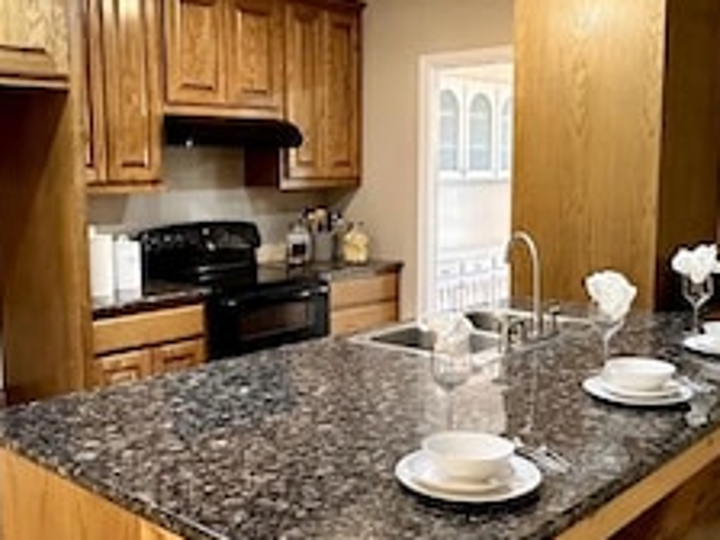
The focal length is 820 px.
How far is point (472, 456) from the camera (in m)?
1.414
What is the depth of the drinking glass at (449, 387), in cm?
202.9
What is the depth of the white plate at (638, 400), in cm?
196.3
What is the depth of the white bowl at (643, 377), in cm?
202.5
